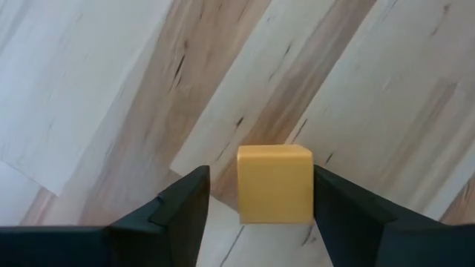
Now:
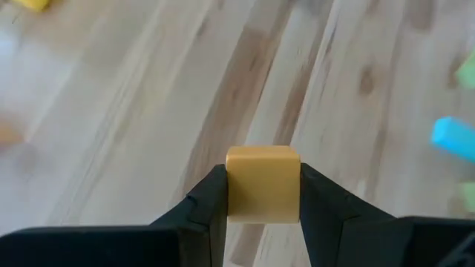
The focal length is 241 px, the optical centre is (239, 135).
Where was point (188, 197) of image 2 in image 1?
on the gripper
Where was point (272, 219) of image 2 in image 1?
moved
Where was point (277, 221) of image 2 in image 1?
moved
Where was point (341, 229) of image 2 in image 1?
on the gripper
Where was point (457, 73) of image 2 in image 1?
out of view
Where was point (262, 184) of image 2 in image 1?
moved
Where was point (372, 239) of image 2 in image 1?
on the gripper
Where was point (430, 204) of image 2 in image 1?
out of view
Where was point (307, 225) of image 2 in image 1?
on the gripper
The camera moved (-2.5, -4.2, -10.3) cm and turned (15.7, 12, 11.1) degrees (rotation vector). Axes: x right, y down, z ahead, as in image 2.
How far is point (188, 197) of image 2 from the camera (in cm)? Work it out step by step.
In image 1: it moves with the camera, so can't triangulate
Estimated depth ~ 7.4 cm
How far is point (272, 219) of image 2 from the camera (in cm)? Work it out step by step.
In image 1: it moved, so can't triangulate
Estimated depth ~ 10.1 cm
